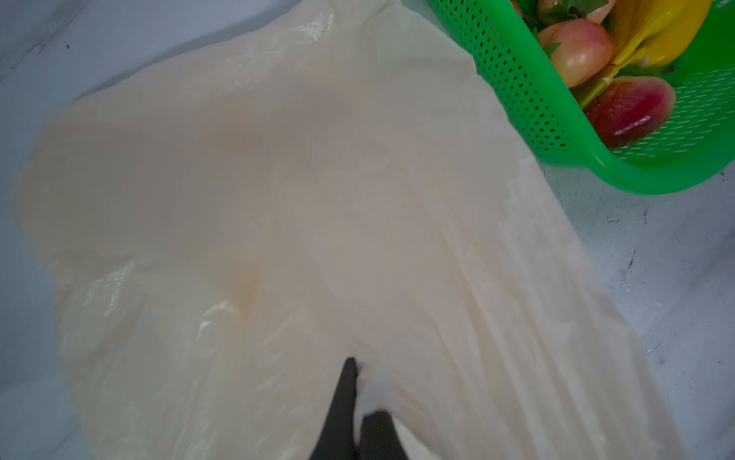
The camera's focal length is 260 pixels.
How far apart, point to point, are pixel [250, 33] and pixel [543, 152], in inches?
12.0 inches
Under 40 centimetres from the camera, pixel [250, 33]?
yep
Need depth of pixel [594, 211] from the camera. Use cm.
27.3 centimetres
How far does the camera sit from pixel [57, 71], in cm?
26.3 centimetres
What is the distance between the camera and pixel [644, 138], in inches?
9.0 inches
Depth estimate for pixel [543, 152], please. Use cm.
23.9 centimetres
